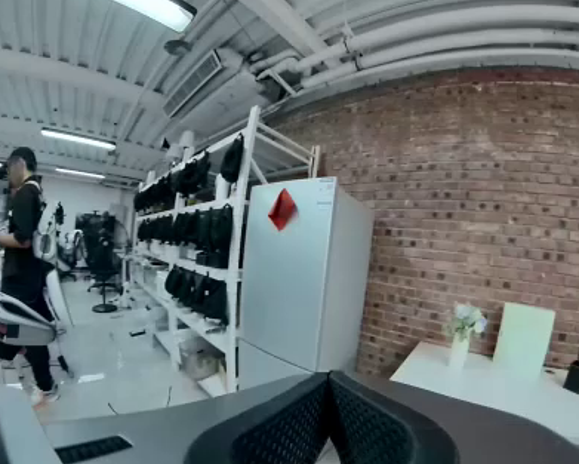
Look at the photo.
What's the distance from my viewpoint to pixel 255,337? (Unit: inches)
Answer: About 44.0 in from the camera.
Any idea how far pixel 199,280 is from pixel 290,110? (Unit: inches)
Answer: 67.7 in or so.
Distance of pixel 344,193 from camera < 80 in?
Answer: Yes.
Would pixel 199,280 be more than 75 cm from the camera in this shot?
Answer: Yes.
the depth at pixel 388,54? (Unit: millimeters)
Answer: Looks like 1185 mm.
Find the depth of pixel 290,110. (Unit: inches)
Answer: I'd say 82.4 in.
